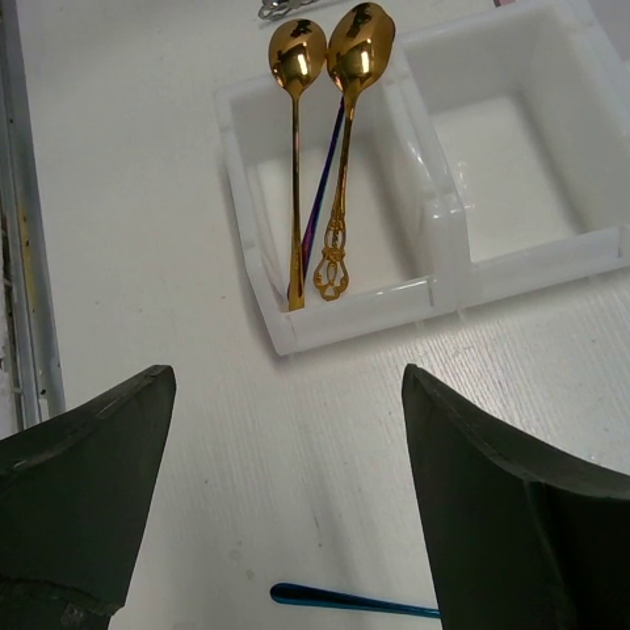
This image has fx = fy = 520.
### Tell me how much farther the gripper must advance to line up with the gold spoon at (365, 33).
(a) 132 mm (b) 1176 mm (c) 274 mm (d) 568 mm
(c)

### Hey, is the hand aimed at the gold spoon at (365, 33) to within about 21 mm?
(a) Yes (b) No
(b)

